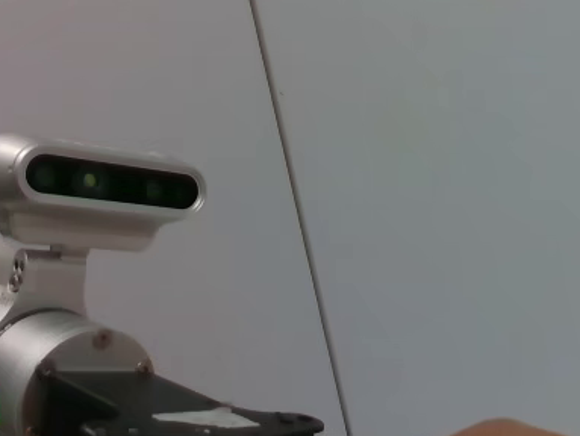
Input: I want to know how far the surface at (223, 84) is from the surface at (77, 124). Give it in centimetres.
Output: About 11.6cm
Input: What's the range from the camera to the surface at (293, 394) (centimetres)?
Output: About 77.7cm
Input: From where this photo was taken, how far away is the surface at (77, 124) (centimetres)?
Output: About 69.7cm
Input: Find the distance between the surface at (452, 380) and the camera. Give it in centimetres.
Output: About 83.0cm
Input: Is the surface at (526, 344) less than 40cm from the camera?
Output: No
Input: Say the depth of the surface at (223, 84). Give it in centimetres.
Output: About 73.4cm
